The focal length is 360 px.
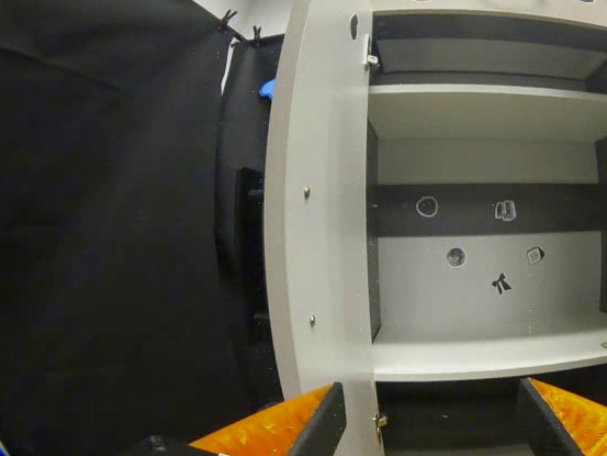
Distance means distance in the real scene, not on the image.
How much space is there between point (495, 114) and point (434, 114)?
0.336 ft

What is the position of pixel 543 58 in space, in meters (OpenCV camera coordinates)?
(0.416, -0.378, 0.474)

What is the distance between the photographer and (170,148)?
892mm

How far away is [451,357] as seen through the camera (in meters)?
0.441

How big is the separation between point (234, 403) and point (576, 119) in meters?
1.201

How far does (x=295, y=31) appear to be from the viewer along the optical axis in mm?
215

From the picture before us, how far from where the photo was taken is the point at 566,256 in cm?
54.9

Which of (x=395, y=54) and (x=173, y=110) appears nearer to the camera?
(x=395, y=54)

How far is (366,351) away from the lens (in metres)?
0.383

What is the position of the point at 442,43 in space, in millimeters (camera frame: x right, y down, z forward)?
(212, -371, 500)

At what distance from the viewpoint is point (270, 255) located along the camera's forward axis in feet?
0.690

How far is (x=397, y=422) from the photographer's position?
1.758 feet

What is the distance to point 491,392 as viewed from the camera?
57.5 centimetres

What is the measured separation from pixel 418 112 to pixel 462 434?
623mm

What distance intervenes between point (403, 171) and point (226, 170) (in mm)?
616

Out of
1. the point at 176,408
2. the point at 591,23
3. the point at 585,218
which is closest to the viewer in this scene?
the point at 591,23

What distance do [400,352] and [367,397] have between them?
0.469ft

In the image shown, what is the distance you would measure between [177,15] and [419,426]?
1.274 metres

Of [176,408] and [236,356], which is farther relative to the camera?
[236,356]

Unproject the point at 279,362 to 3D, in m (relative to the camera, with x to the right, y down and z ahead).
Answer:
(-0.021, 0.093, 0.208)

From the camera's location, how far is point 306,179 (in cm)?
24.1

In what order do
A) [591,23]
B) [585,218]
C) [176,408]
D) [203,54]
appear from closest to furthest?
[591,23] → [585,218] → [176,408] → [203,54]

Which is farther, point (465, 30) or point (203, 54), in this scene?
point (203, 54)
